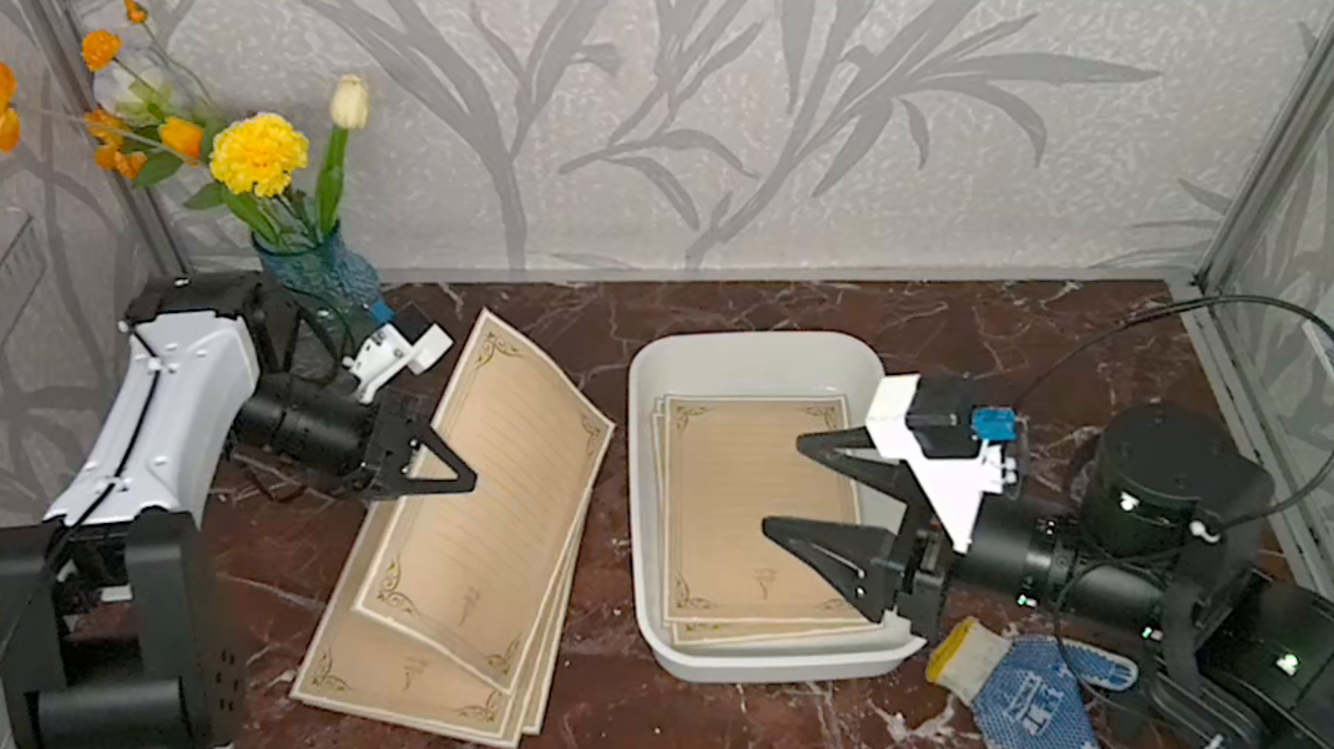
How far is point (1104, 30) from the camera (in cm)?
104.5
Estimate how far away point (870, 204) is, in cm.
121.0
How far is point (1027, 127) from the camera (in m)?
1.134
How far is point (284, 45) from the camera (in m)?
1.049
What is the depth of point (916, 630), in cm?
56.4
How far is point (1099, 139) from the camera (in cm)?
114.0
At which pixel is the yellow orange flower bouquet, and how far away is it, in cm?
(145, 110), 101.4 cm
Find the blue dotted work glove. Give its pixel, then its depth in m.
(1034, 699), 0.911 m
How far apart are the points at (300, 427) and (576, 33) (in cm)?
49.4
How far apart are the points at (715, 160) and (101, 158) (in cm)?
60.8
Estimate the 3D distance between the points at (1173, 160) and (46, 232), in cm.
114.0
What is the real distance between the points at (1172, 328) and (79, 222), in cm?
114.8
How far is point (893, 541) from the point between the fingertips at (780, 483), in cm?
8.6
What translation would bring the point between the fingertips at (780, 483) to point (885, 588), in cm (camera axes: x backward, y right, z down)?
6.0, 4.5, 4.6
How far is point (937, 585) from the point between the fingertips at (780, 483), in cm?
11.2
